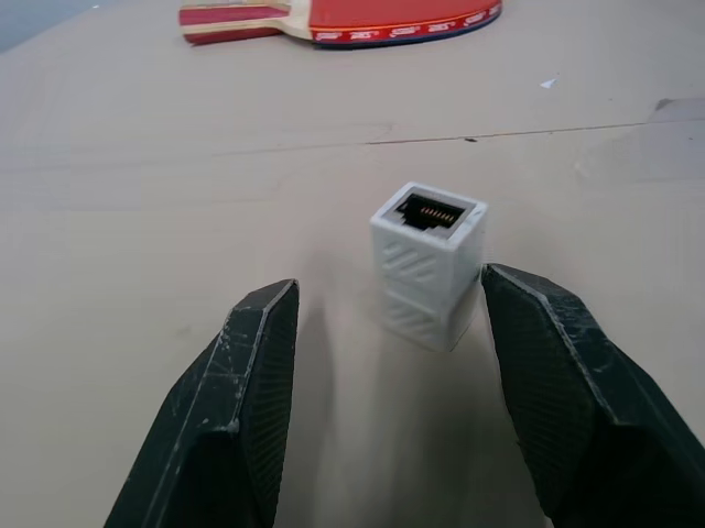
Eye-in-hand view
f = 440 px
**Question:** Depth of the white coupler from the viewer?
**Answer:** 3.5 inches

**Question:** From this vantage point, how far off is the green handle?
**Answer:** I can't answer that: there isn't a green handle in the photo.

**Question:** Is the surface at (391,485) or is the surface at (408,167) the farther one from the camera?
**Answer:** the surface at (408,167)

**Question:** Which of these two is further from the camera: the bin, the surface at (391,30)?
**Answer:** The camera can't see the bin from here.

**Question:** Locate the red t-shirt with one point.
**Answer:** I don't see the red t-shirt anywhere in the frame.

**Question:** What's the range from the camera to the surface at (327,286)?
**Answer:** 4.8 inches

